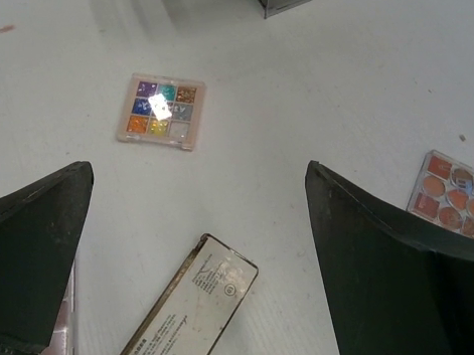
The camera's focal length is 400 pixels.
Q: The silver case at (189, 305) left of the gripper? Write 1 for yes and 0 for no.
A: 1
Q: How far from the camera would you say the silver case is (millimetres)? No need to be exact.
A: about 290 millimeters
Q: Tell me how much farther the gripper must advance to line up with the orange-toned palette at (459, 196). (Unit: millimetres) No need to be exact.
A: about 88 millimeters
Q: Is the multicolour palette at (161, 112) inside 100 millimeters of the manipulator's finger tips? Write 1 for yes and 0 for no.
A: 0
Q: Must the jaws be moved left so they line up with the orange-toned palette at (459, 196)? Write 1 for yes and 0 for no.
A: 0
